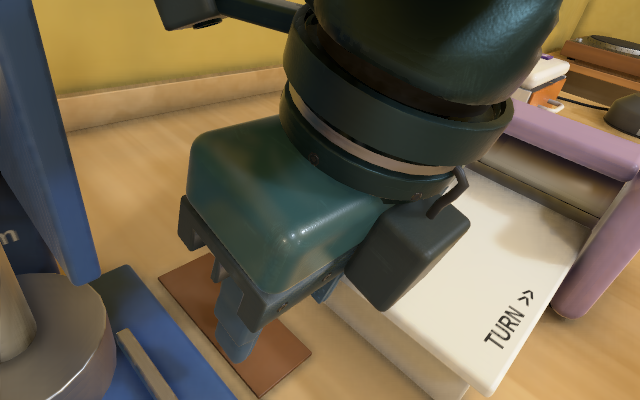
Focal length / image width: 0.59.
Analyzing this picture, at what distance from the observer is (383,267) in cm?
12.6

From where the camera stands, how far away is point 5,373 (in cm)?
11.9

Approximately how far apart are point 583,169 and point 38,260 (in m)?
0.38

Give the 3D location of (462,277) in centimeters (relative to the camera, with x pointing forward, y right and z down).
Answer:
(24.8, 9.2, 5.0)

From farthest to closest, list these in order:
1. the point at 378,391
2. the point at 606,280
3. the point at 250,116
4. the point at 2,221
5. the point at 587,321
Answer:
the point at 250,116, the point at 587,321, the point at 606,280, the point at 378,391, the point at 2,221

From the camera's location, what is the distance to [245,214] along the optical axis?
0.10 m

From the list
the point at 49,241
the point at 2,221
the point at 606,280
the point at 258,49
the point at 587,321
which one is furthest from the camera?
the point at 258,49

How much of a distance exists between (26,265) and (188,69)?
41.2 centimetres

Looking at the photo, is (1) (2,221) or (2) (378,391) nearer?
(1) (2,221)

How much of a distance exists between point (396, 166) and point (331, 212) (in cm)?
2.1

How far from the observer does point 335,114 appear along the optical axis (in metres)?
0.09

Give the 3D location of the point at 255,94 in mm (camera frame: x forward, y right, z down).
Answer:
(609, -103, -168)

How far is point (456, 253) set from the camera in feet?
0.88

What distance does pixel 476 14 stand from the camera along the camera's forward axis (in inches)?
3.20

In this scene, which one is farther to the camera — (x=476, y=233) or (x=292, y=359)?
(x=476, y=233)

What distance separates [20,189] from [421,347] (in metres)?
0.21

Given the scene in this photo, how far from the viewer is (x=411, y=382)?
0.816ft

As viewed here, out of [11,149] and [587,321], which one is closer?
[11,149]

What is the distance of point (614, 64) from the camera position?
1.49m

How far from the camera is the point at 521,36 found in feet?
0.27

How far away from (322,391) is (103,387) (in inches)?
5.29

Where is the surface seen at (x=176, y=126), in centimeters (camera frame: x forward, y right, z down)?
(48.8, -18.3, -9.4)

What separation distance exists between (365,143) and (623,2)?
2329 mm
